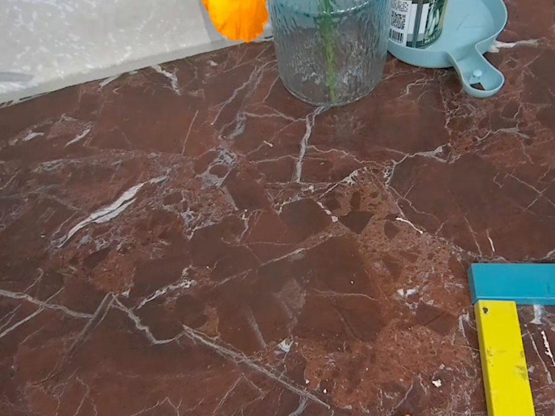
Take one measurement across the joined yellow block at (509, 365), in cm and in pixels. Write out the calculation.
Physical size ≈ 3.3 cm
Endpoints: (481, 369), (525, 363)
Apparent size = √((525 − 481)² + (369 − 363)²) = 44 px
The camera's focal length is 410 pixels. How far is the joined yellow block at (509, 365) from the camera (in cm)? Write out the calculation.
Depth = focal length × physical size / apparent size = 410 × 3.3 / 44 = 30.8 cm
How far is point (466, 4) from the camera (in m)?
0.498
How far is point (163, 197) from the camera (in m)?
0.422
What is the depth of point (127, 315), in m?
0.368
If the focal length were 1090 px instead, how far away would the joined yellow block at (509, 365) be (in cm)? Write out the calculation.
Depth = focal length × physical size / apparent size = 1090 × 3.3 / 44 = 81.8 cm
